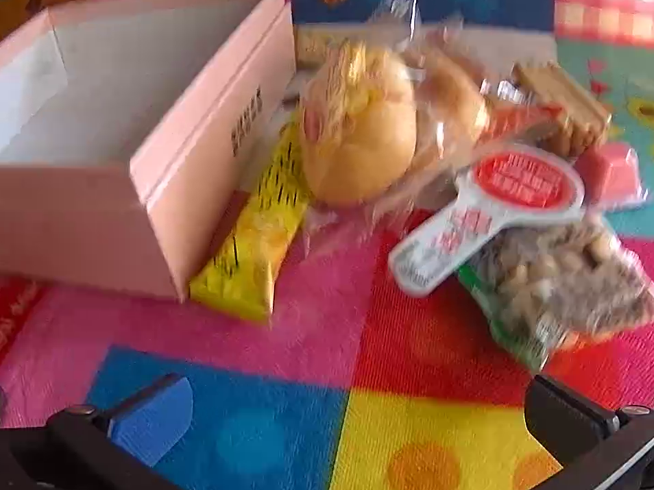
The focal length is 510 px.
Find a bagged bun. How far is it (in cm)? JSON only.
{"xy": [364, 130], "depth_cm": 19.3}
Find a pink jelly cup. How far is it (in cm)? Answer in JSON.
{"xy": [611, 168], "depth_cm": 23.0}
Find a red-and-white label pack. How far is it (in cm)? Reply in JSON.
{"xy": [487, 212], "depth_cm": 20.9}
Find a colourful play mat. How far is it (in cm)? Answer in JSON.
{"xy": [419, 397], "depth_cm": 17.4}
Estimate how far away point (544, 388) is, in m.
0.119
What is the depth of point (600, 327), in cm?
17.0
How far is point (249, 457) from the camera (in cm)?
16.0
